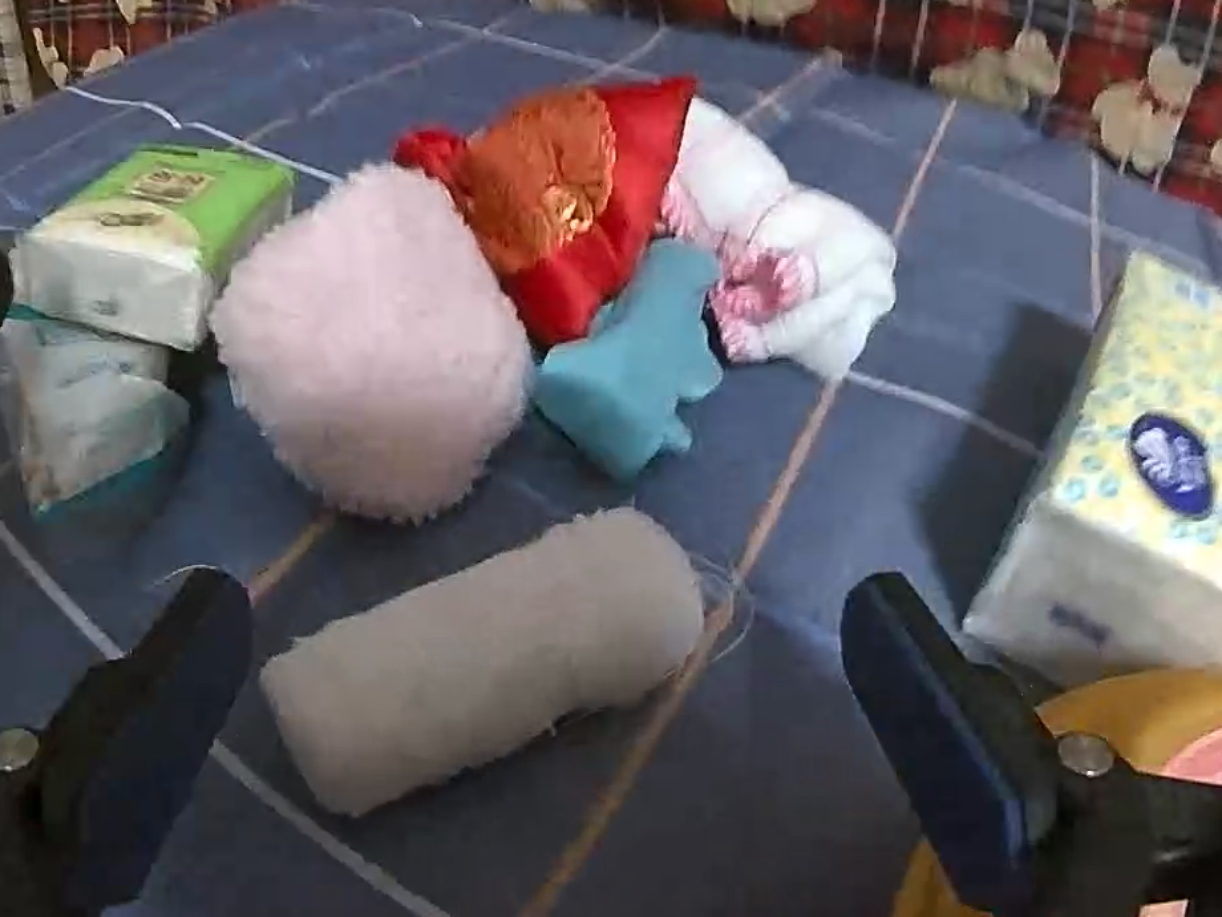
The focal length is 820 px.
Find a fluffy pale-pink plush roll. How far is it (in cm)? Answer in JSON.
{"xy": [376, 358], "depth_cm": 17.0}
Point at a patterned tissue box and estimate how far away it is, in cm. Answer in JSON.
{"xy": [1200, 491], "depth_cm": 12.5}
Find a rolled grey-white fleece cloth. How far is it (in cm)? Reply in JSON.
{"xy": [489, 657], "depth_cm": 13.3}
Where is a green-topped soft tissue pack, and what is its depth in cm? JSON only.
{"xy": [150, 245], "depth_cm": 16.6}
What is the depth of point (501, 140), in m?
0.233
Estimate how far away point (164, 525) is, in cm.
18.1
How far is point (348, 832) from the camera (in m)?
0.128
